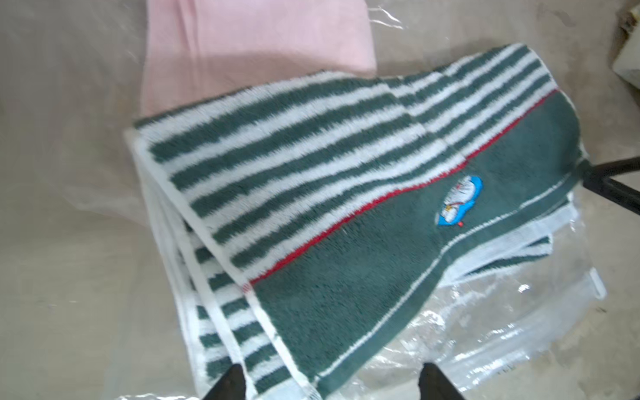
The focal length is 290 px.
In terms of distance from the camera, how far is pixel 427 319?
26.9 cm

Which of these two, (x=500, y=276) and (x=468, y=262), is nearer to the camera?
(x=468, y=262)

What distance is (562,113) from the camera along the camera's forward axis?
26.8 centimetres

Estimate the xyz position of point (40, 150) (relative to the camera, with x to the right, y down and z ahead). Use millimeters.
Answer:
(-195, -32, 218)

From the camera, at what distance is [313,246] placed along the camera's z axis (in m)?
0.17

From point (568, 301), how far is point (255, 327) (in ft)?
1.16

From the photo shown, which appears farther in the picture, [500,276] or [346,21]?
[500,276]

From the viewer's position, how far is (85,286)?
21.4 cm

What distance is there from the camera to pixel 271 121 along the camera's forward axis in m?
0.17

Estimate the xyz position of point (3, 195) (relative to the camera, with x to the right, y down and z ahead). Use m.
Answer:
(-0.213, -0.002, 0.210)

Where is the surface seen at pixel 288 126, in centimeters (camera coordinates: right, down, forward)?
(-1.8, -4.0, 17.4)

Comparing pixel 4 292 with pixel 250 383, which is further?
pixel 4 292

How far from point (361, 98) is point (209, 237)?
122 mm

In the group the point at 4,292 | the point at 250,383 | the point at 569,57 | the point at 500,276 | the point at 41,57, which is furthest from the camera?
the point at 569,57

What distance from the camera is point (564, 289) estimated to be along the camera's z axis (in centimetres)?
30.9

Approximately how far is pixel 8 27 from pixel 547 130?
434mm

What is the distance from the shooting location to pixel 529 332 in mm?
293

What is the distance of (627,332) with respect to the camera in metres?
0.33

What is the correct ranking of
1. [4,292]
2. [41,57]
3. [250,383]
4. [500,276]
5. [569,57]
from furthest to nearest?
[569,57] > [500,276] > [41,57] > [4,292] > [250,383]

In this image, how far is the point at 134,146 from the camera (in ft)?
0.49

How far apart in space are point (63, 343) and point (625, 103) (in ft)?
2.08

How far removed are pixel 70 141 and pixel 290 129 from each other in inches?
6.64

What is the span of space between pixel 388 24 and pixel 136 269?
301 millimetres
